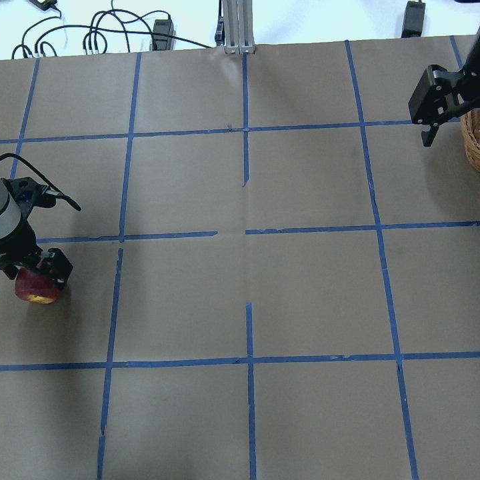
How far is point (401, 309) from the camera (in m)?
0.81
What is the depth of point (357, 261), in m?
0.85
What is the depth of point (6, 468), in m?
0.74
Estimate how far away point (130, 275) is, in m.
0.86
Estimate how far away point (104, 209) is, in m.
0.92
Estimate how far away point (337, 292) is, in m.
0.83
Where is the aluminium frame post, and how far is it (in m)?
(238, 16), 0.974 m
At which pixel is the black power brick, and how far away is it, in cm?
(413, 22), 115.4 cm
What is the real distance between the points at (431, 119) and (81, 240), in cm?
66.0
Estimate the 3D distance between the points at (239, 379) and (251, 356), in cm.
4.4
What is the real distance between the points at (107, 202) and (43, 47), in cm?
54.4
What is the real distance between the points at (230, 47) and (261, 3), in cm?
29.4
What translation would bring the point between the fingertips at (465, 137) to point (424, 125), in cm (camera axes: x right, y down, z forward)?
-5.8, -0.8, -2.5
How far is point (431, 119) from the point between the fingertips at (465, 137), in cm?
7.3
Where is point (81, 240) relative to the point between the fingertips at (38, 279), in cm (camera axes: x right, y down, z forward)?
4.6, -6.7, 8.5
